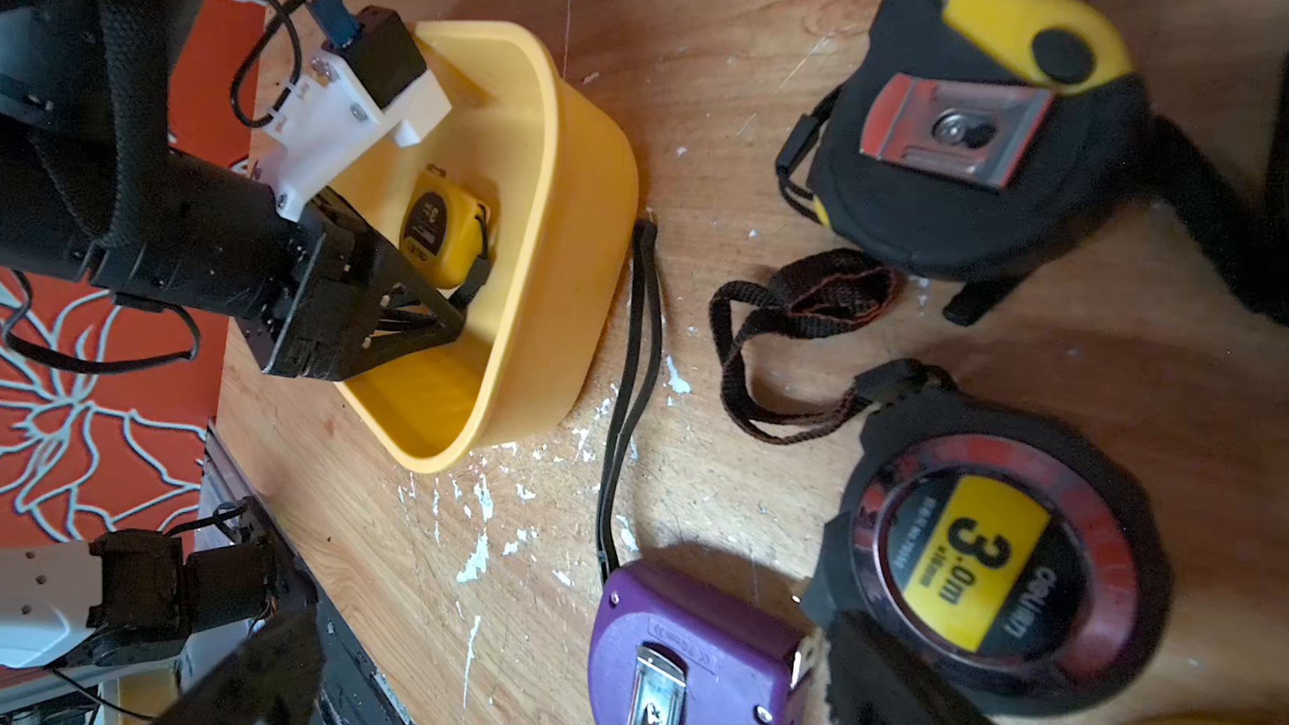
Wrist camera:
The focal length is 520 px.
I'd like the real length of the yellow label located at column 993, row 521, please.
34 millimeters
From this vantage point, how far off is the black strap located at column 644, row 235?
213 millimeters
